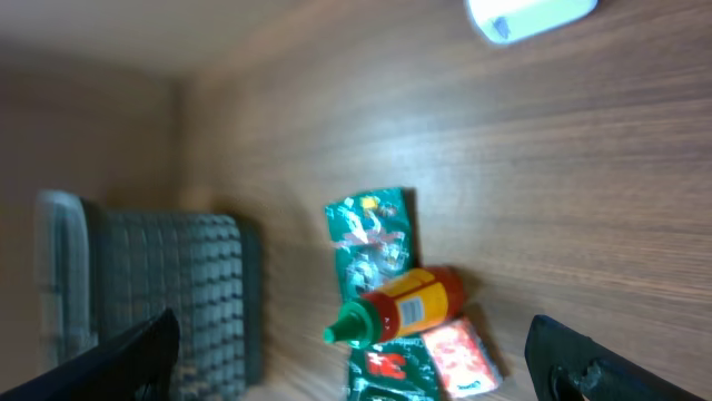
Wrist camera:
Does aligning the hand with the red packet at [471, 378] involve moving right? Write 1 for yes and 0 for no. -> 1
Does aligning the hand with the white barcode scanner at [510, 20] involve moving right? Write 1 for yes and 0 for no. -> 1
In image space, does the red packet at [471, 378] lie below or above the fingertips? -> below
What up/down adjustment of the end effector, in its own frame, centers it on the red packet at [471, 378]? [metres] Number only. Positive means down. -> 0.246
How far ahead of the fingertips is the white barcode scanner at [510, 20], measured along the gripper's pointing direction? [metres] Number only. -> 0.281
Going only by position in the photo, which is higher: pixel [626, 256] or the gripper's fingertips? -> pixel [626, 256]
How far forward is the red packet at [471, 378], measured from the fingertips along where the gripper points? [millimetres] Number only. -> 186
